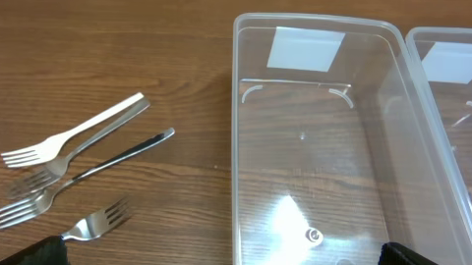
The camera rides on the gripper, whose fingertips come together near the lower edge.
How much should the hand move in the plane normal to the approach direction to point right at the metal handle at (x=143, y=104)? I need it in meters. left: 0.101 meters, down: 0.063 meters
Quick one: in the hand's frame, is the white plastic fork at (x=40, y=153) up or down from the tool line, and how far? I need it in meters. down: 0.096 meters
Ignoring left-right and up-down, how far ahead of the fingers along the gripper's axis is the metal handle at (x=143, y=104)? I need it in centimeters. 30.6 centimeters
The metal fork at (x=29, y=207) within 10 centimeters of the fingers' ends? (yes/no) no
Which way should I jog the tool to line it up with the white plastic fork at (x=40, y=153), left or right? left
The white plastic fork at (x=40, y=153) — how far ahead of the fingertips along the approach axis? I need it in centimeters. 23.9 centimeters
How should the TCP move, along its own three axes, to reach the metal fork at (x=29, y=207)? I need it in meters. left: 0.199 meters, down: 0.132 meters, forward: 0.190 meters
